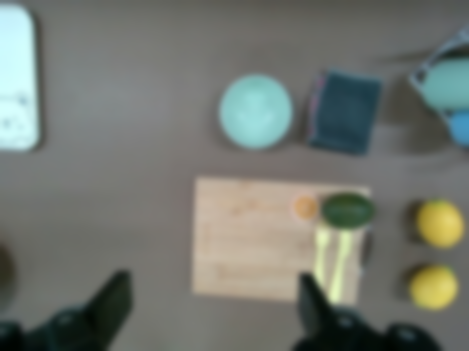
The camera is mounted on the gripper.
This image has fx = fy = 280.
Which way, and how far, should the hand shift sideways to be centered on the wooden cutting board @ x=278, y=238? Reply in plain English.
Close to 96 mm to the right.

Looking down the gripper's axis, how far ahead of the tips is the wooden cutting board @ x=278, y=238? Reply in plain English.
Roughly 372 mm.

